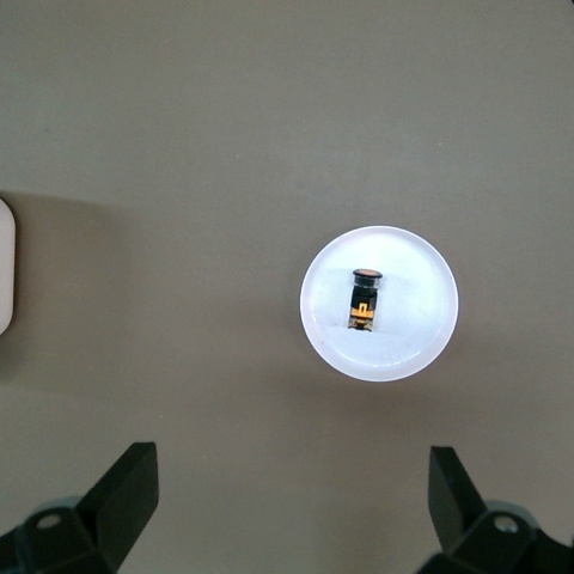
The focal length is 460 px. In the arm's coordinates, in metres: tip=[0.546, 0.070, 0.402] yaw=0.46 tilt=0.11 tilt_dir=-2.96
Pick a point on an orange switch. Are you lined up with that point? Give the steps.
Orange switch: pixel (362, 298)
Going straight down, the gripper lands at: (351, 312)
Offset right in the image: about 0.014 m
Offset up in the image: about 0.017 m
Image right, in the arm's axes = (cos(yaw), sin(yaw)) = (cos(0.46), sin(0.46)) = (0.896, 0.444)
Image up, in the arm's axes = (-sin(yaw), cos(yaw)) = (-0.444, 0.896)
Move = offset right * image right + offset up * image up = 0.014 * (0.896, 0.444) + 0.017 * (-0.444, 0.896) = (0.005, 0.021) m
Target = tip + move = (0.546, 0.070) + (0.005, 0.021) = (0.551, 0.091) m
Distance to move = sqrt(0.005^2 + 0.021^2) = 0.022 m
Lined up (within 0.02 m)? 0.022 >= 0.02, so no
